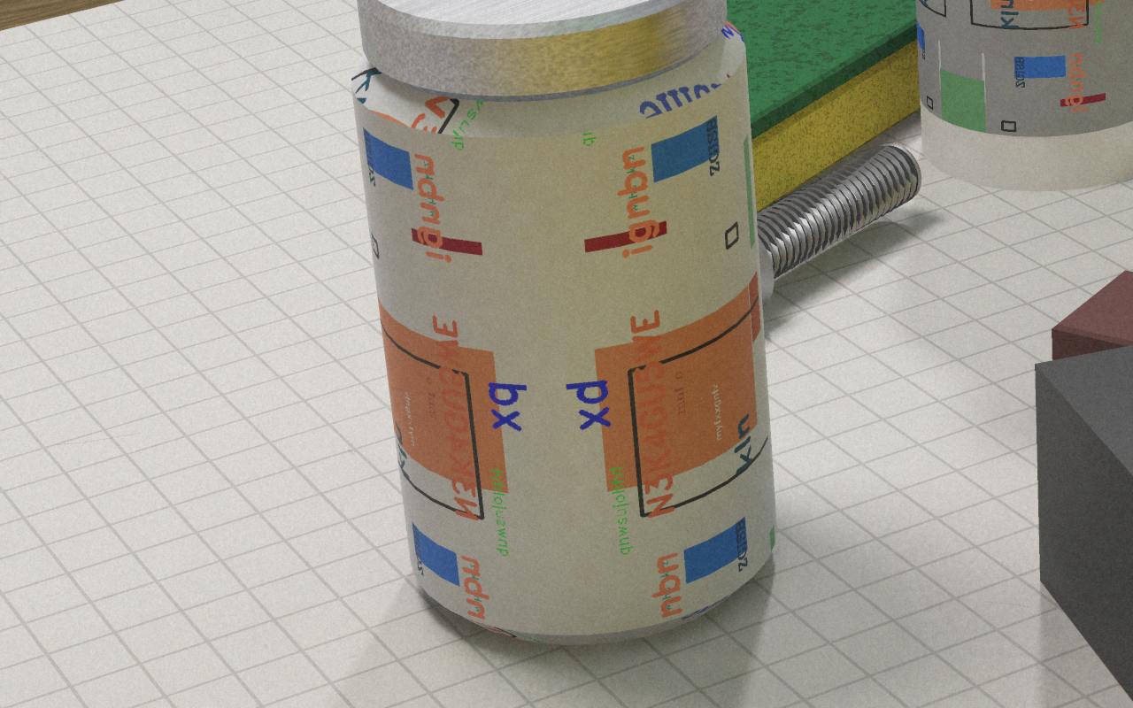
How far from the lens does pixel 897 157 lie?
790 millimetres

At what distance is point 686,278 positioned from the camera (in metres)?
0.599

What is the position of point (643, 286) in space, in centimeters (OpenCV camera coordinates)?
(1.4, -1.3, 59.4)

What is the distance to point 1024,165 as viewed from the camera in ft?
2.649

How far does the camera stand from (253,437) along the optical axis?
725mm

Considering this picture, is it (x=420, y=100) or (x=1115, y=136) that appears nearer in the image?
(x=420, y=100)

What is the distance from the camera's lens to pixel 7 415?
0.746m

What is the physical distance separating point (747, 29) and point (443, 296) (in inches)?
10.83

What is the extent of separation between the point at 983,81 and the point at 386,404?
0.590 ft

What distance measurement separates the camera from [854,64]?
83.0 cm

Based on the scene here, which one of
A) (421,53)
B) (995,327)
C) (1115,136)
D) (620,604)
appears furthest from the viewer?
(1115,136)

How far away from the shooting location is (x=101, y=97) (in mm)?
926

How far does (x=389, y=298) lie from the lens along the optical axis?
0.616 meters

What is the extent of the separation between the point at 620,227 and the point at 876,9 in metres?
0.290

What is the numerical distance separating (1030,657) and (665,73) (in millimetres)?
134

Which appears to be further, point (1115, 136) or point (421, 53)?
point (1115, 136)

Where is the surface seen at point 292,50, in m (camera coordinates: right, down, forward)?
(-0.081, -0.090, 0.948)

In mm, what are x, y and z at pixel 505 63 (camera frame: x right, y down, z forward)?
(-11, -52, 575)

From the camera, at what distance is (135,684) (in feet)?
2.078

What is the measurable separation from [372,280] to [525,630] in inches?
7.45

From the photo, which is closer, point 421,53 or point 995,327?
point 421,53

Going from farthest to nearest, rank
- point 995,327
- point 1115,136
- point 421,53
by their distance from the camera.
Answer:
point 1115,136 > point 995,327 > point 421,53

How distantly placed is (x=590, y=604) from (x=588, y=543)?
0.044ft
